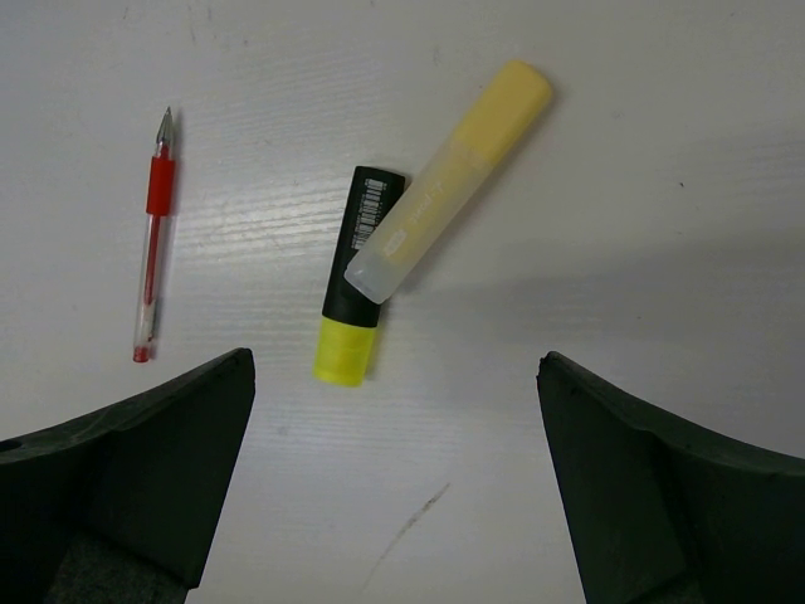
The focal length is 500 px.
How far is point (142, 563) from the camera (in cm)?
9.0
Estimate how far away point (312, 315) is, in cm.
25.4
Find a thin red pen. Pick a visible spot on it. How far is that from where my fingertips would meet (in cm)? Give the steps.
Where the fingertips would meet: at (394, 362), depth: about 14.9 cm
Thin red pen: at (160, 188), depth: about 25.1 cm
Ahead = object depth - fingertip depth = 25.1 - 14.9 = 10.2 cm
Right of the fingertips: about -12.4 cm
Down from the fingertips: about -7.6 cm
Straight-line distance = sqrt(ahead^2 + right^2 + down^2) = sqrt(10.2^2 + (-12.4)^2 + (-7.6)^2) = 17.8 cm
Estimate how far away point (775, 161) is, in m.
0.201
